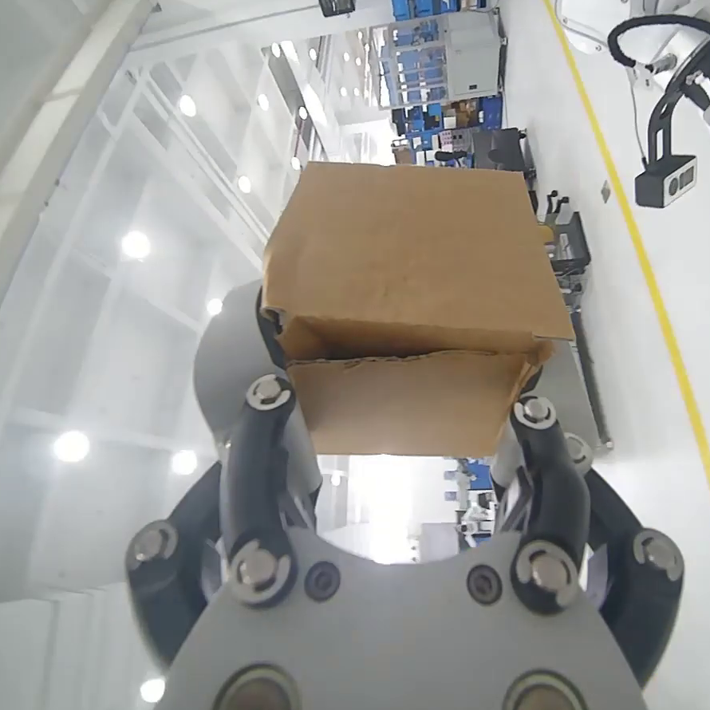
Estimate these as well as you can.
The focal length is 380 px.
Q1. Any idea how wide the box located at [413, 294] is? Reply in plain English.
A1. For the box located at [413, 294], the width is 7.9 cm.

